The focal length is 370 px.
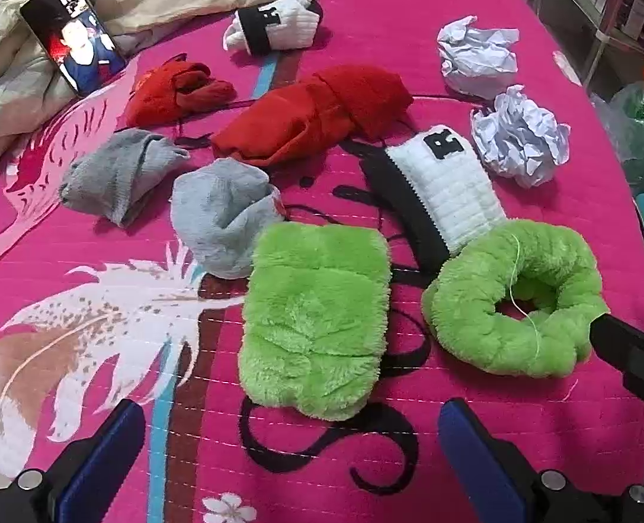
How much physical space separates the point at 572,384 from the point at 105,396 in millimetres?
286

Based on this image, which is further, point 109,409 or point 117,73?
point 117,73

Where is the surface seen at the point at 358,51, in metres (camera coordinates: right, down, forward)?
(0.036, -0.190, 0.290)

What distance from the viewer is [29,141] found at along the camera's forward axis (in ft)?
1.068

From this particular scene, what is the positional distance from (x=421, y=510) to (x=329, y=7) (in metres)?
0.455

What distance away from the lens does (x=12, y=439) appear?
190 mm

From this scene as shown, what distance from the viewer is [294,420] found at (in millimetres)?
177

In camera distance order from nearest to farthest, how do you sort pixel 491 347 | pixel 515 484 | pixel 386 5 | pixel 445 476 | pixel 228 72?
1. pixel 515 484
2. pixel 491 347
3. pixel 445 476
4. pixel 228 72
5. pixel 386 5

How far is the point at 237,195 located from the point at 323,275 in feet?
0.243

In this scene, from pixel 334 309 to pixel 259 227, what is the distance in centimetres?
7.6

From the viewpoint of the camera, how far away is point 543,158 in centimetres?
17.5

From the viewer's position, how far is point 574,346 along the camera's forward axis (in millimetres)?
124

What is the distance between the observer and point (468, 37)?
0.217 meters

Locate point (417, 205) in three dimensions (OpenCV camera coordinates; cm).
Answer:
(5.1, -3.0, 19.0)

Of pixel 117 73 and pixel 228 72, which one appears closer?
pixel 228 72

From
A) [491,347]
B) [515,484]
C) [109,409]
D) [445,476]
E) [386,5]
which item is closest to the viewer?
[515,484]

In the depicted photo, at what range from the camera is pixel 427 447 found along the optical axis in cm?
16.6

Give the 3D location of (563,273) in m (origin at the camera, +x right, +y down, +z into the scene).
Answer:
(0.110, 0.002, 0.140)

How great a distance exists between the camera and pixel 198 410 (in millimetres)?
184

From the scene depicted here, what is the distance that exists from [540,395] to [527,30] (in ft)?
1.310

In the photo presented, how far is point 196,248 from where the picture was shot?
0.175 meters

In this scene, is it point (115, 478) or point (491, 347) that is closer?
point (115, 478)

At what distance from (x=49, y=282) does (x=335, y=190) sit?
0.751 feet
